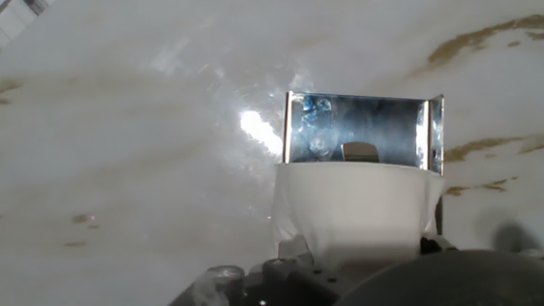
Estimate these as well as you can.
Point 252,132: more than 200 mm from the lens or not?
Yes
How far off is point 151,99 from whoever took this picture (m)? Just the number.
0.304
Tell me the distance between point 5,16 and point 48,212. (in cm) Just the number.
14.2
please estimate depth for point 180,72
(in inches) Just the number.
12.0
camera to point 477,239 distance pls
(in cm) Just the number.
28.6
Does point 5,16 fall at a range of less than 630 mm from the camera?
Yes
